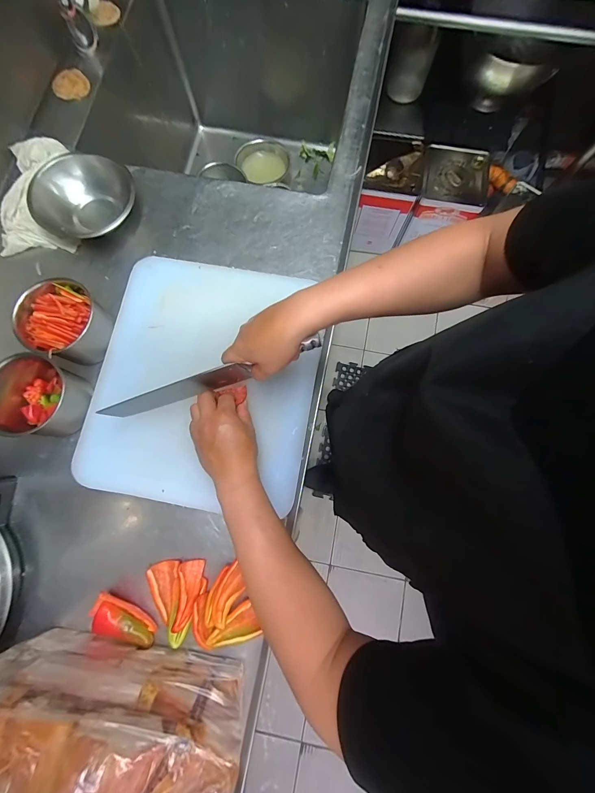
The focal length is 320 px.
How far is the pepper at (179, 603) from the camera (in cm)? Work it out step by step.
Endpoints: (175, 559), (175, 649)
Physical size ≈ 13.1 cm
Size in the image = 649 − 559 = 90 px
Depth = focal length × physical size / size in the image = 320 × 13.1 / 90 = 46.6 cm
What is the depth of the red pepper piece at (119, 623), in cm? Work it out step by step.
Endpoints: (91, 609), (157, 630)
Physical size ≈ 10.1 cm
Size in the image = √((157 − 91)² + (630 − 609)²) = 69 px
Depth = focal length × physical size / size in the image = 320 × 10.1 / 69 = 46.8 cm
